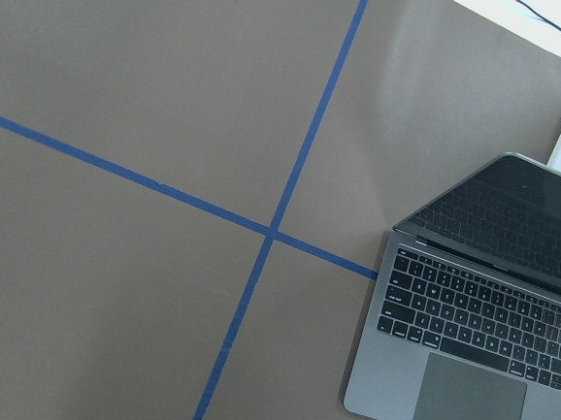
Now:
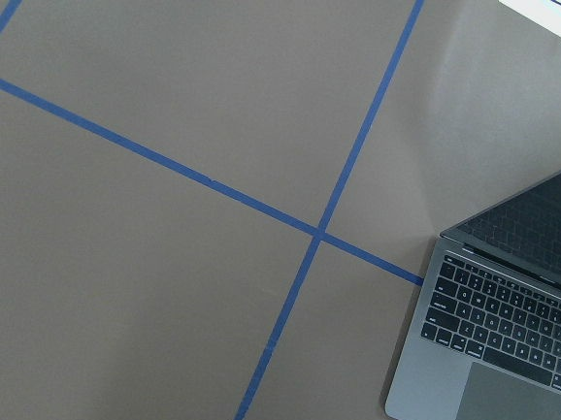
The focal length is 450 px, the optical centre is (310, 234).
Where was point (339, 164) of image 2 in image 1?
[289, 162]
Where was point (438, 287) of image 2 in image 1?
[392, 280]
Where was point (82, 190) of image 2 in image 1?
[26, 200]
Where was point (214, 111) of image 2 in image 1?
[159, 114]
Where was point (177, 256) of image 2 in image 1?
[126, 262]
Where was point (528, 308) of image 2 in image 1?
[483, 297]
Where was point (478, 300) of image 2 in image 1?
[433, 291]
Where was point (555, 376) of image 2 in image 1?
[512, 362]
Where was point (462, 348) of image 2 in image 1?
[418, 339]
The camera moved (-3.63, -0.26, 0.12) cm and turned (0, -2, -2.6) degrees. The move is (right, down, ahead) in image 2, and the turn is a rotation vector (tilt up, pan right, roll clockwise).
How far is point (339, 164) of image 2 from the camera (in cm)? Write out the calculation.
Match in image 1: (289, 162)
Lens distortion: small
With the camera's turn undone = (289, 162) rotated by (0, 2, 2.6) degrees = (308, 162)
Shift in x = 308 - 339 = -31 px
Pixels from centre = 308 - 310 = -2 px
Depth = (focal length * move right - pixels from centre * move ahead) / shift = (450 * (-3.63) - (-2) * 0.12) / (-31) = (-1633.5 - (-0.24)) / (-31) = -1633.26 / (-31) = 52.7 cm
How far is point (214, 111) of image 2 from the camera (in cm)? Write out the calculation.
Match in image 1: (159, 114)
Lens distortion: small
With the camera's turn undone = (159, 114) rotated by (0, 2, 2.6) degrees = (182, 109)
Shift in x = 182 - 214 = -32 px
Pixels from centre = 182 - 310 = -128 px
Depth = (focal length * move right - pixels from centre * move ahead) / shift = (450 * (-3.63) - (-128) * 0.12) / (-32) = (-1633.5 - (-15.36)) / (-32) = -1618.14 / (-32) = 50.6 cm
